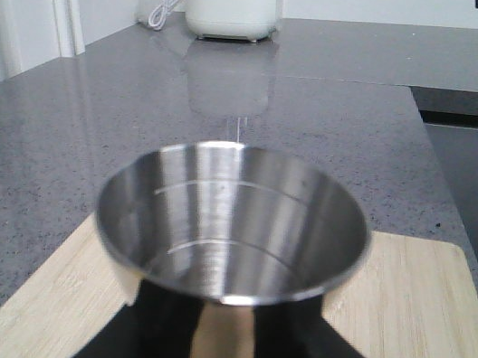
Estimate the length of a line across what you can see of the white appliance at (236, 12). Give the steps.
Actual size ≈ 20.8 cm
Opposite edges: (186, 12), (280, 12)
Size in the image = 280 − 186 = 94 px
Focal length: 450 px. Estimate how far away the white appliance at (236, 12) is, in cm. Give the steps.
Depth = focal length × actual size / size in the image = 450 × 20.8 / 94 = 99.6 cm
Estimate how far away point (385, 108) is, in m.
0.638
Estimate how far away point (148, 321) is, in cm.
7.1
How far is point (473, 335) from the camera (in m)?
0.253
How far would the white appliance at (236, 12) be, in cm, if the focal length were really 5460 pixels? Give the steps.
Depth = focal length × actual size / size in the image = 5460 × 20.8 / 94 = 1208.2 cm
